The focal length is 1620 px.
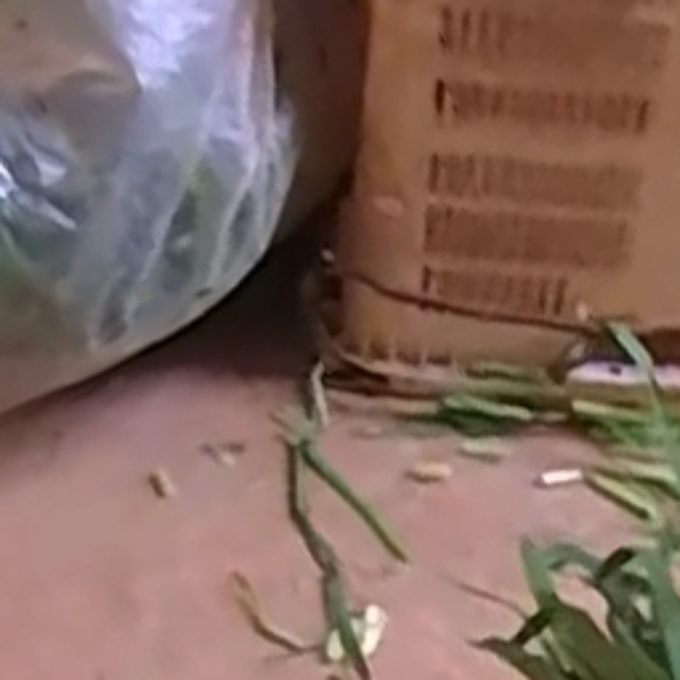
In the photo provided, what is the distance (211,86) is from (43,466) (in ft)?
0.967

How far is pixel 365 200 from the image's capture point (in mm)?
1111

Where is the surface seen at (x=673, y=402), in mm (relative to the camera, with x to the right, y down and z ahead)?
(230, 43, 1119)

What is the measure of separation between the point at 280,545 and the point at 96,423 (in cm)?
16.5

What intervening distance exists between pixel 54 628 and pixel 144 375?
22.8 cm

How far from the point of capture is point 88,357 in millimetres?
1001

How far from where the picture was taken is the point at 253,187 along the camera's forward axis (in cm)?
101.7

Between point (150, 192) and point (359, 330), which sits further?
point (359, 330)

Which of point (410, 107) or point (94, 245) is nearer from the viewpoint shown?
point (94, 245)

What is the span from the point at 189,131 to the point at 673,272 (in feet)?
1.084

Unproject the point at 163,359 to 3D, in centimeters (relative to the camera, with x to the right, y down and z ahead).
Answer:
(-12.6, 1.4, 117.1)

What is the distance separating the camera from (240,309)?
3.891 ft

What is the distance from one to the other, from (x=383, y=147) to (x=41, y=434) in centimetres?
30.6

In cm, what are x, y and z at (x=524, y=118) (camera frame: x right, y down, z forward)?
(11.7, -14.1, 102.5)

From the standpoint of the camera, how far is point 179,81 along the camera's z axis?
96.9 cm

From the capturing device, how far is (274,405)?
3.761 feet

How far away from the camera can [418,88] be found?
3.400ft

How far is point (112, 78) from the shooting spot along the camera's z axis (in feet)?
3.113

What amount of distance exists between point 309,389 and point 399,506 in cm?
11.5

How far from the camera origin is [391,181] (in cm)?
109.0
